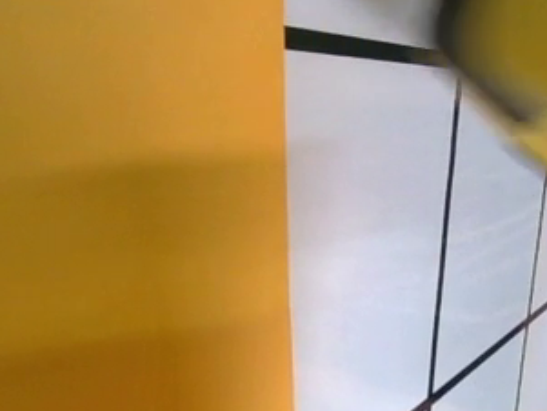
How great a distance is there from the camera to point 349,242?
16.0 centimetres

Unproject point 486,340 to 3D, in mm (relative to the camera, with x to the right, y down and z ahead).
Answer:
(77, 49, 250)

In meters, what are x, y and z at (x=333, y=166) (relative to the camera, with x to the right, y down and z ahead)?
(0.013, -0.008, 0.151)

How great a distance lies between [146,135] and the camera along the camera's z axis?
0.11 m

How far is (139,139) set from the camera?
107mm

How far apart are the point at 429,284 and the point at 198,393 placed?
0.314 ft

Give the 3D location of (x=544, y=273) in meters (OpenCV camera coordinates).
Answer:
(0.119, 0.029, 0.304)

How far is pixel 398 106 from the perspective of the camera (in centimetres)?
17.1

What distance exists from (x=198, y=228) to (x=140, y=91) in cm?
2.4

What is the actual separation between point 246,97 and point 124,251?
3.5cm

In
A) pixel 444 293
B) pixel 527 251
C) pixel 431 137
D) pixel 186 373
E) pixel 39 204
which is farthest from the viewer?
pixel 527 251

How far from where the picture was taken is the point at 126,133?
0.10 meters

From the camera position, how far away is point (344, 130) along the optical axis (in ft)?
0.50

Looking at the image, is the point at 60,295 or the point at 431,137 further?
the point at 431,137

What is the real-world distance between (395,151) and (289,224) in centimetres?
4.4

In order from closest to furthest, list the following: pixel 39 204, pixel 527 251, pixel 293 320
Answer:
pixel 39 204, pixel 293 320, pixel 527 251

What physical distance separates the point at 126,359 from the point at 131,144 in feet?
0.10

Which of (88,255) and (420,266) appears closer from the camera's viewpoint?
(88,255)

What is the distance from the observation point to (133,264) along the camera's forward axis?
0.358 feet

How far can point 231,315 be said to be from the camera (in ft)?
0.42

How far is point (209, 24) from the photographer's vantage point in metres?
0.12
